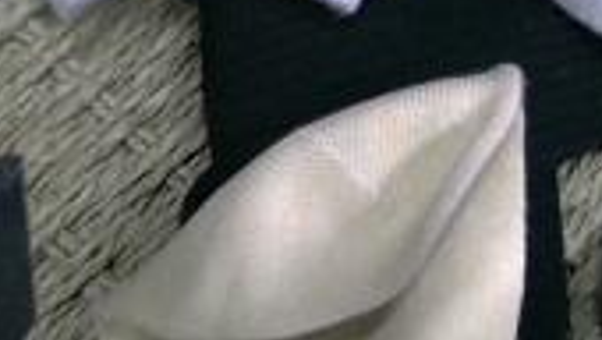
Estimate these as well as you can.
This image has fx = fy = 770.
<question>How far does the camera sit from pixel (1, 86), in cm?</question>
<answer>14.7 cm</answer>
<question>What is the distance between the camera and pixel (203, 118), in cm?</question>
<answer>15.4 cm</answer>
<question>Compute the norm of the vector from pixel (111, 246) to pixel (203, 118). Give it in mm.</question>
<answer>31 mm</answer>
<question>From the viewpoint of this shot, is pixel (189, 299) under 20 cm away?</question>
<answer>Yes</answer>
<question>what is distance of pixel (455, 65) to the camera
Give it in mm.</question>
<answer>148 mm</answer>
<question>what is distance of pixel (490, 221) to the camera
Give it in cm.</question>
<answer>12.5 cm</answer>
